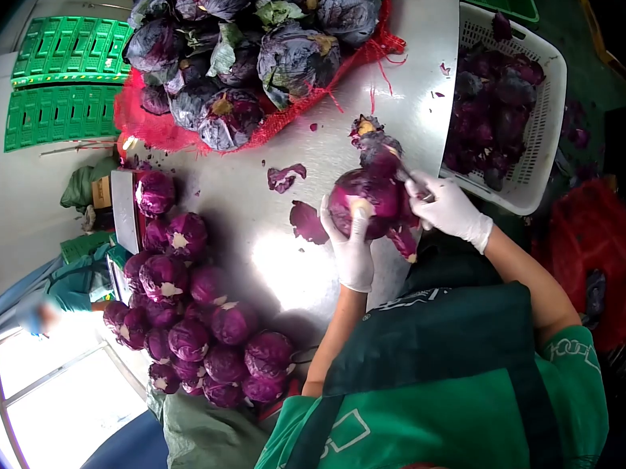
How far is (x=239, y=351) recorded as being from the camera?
0.540 metres

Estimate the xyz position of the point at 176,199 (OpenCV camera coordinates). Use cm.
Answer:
(-40.6, -10.6, 64.7)

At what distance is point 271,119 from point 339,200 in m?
0.189

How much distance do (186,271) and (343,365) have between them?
451 millimetres

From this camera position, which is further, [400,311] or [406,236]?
[406,236]

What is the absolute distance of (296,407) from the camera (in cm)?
27.8

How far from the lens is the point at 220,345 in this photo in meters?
0.525

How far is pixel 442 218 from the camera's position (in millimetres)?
289

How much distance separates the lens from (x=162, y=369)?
1.598 feet

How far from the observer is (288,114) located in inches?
15.41

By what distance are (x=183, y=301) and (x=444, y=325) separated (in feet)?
2.105

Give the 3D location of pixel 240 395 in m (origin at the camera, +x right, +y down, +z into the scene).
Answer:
(-0.198, 0.432, 0.540)

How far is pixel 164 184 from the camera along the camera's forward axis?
0.564 meters

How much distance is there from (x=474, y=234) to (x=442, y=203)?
0.201ft

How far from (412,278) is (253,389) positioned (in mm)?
467

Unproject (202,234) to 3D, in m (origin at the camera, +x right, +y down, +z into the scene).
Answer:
(-0.274, -0.001, 0.569)

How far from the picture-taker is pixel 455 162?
0.721 meters

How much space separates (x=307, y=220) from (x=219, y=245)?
0.322 meters

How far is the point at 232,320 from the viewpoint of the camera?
1.758ft
